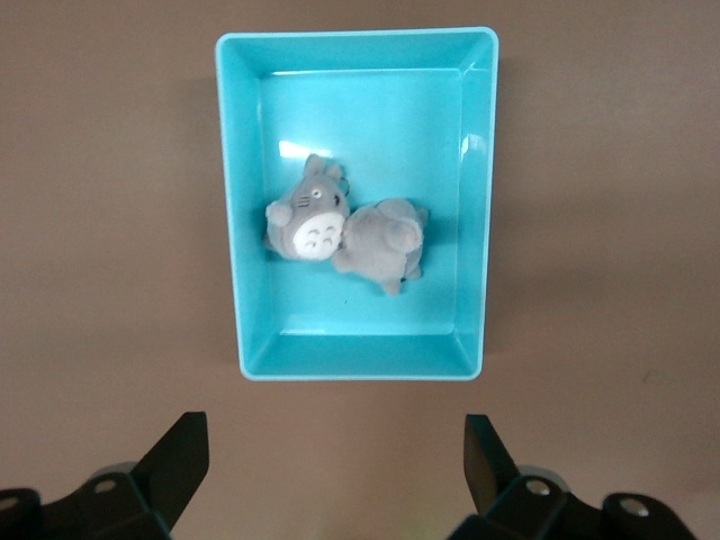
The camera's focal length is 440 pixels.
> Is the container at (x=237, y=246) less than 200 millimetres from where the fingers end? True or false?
false
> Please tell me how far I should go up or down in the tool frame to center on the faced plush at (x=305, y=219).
92 millimetres up
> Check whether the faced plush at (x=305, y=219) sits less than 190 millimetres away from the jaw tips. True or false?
false
